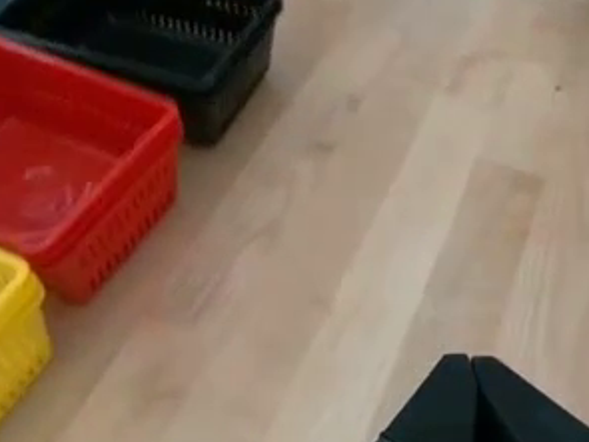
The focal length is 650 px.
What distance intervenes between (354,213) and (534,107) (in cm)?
16.4

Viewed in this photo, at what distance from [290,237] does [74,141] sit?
151 mm

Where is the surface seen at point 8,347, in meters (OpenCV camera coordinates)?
(-0.128, 0.058, 0.317)

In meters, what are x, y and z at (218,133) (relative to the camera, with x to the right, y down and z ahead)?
(-0.046, -0.056, 0.441)

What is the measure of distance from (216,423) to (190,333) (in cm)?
5.5

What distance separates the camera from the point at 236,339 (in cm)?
35.7

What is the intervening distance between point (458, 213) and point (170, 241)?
175 mm

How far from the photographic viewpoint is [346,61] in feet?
1.635

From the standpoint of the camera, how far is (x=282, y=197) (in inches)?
16.48

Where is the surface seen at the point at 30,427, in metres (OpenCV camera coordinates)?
(-0.127, 0.102, 0.336)

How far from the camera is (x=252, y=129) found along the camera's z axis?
459 millimetres

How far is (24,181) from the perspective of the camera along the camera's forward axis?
1.410 ft

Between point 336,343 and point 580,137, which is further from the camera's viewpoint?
point 580,137

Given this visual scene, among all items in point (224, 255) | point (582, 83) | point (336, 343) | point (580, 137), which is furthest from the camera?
point (582, 83)

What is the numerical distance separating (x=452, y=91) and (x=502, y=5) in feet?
0.397

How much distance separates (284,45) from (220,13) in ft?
0.189

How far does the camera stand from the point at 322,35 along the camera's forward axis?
1.709ft

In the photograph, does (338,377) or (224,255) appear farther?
(224,255)

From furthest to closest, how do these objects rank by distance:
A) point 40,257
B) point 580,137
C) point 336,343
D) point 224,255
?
point 580,137 > point 224,255 > point 336,343 > point 40,257

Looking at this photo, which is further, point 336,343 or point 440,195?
point 440,195

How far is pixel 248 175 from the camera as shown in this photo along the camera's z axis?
432mm

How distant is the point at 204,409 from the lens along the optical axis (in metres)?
0.333

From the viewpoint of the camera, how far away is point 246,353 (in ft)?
1.151
